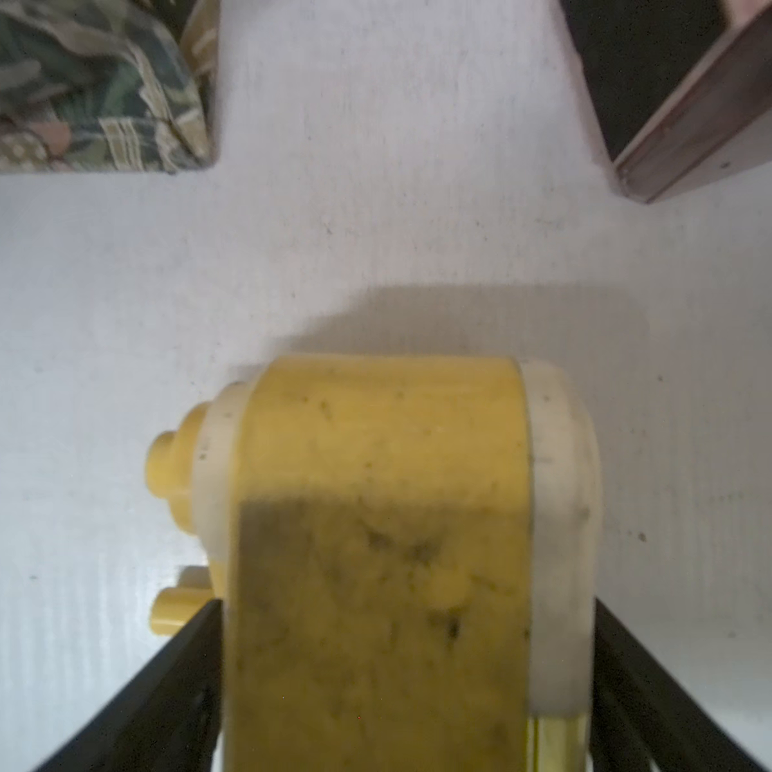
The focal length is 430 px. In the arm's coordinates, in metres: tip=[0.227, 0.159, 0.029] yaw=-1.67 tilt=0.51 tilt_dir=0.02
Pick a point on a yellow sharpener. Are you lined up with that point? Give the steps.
Yellow sharpener: at (384, 491)
Spot straight below the gripper: (389, 628)
Error right in the image ≈ 0.001 m
Error up in the image ≈ 0.033 m
Image right, in the arm's axes = (cos(yaw), sin(yaw)) = (cos(-1.67), sin(-1.67)) = (-0.099, -0.995)
Image up, in the arm's axes = (-sin(yaw), cos(yaw)) = (0.995, -0.099)
Move = error right * image right + error up * image up = 0.001 * (-0.099, -0.995) + 0.033 * (0.995, -0.099) = (0.033, -0.004) m
Target = tip + move = (0.227, 0.159) + (0.033, -0.004) = (0.260, 0.155) m
Length of the move = sqrt(0.033^2 + (-0.004)^2) = 0.033 m
Lined up (within 0.02 m)? 0.033 >= 0.02, so no
